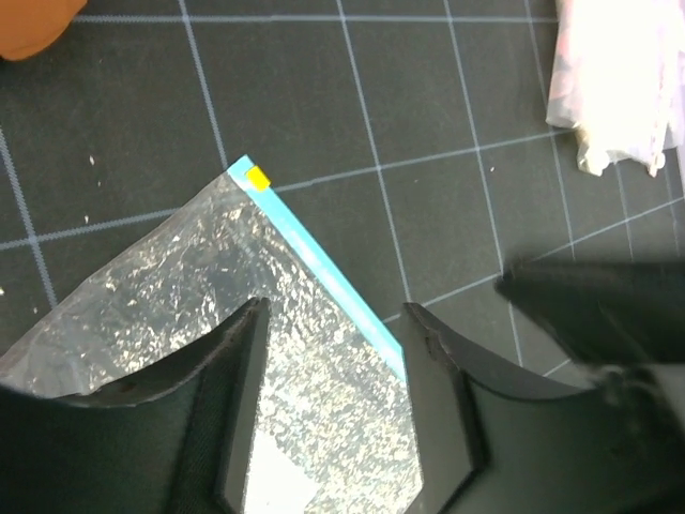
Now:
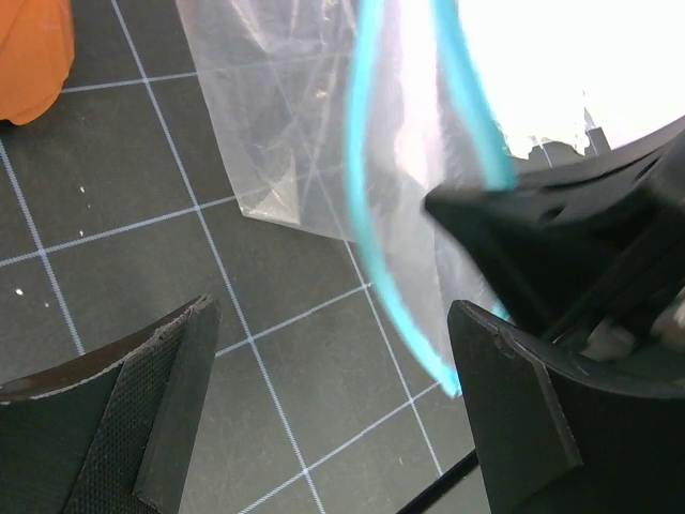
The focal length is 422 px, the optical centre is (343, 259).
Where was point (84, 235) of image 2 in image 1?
[89, 221]
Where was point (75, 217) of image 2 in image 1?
[80, 198]
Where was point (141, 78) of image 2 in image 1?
[181, 16]
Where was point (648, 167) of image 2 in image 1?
moved
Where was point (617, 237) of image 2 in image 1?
moved
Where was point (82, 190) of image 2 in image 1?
[92, 161]
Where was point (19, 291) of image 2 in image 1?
[1, 291]
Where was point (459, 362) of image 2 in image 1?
on the gripper
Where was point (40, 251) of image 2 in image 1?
[30, 238]
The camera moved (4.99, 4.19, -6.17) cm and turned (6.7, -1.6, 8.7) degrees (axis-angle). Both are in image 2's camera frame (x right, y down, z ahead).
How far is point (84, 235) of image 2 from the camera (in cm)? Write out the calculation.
Match in image 1: (89, 221)
Lens distortion: small
With the camera's turn undone = (89, 221) rotated by (-6.7, 1.6, -8.7) degrees = (105, 308)
Shift in y = 308 - 235 = 73 px
Pixels from centre = 308 - 259 = 49 px
Depth = (focal length * move down - pixels from centre * move ahead) / shift = (422 * 4.19 - 49 * (-6.17)) / 73 = (1768.18 - (-302.33)) / 73 = 2070.51 / 73 = 28.4 cm
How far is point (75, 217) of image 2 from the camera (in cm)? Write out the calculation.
Match in image 1: (80, 198)
Lens distortion: small
With the camera's turn undone = (80, 198) rotated by (-6.7, 1.6, -8.7) degrees = (95, 287)
Shift in y = 287 - 217 = 70 px
Pixels from centre = 287 - 259 = 28 px
Depth = (focal length * move down - pixels from centre * move ahead) / shift = (422 * 4.19 - 28 * (-6.17)) / 70 = (1768.18 - (-172.76)) / 70 = 1940.94 / 70 = 27.7 cm
